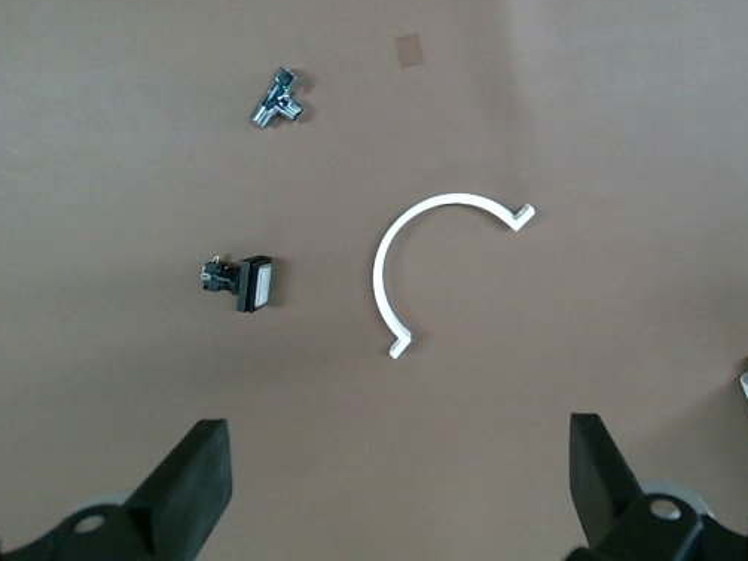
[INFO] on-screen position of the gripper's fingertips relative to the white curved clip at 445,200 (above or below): below
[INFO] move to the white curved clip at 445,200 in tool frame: right by 0.016 m / up by 0.037 m / forward by 0.401 m
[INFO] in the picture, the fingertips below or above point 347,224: below
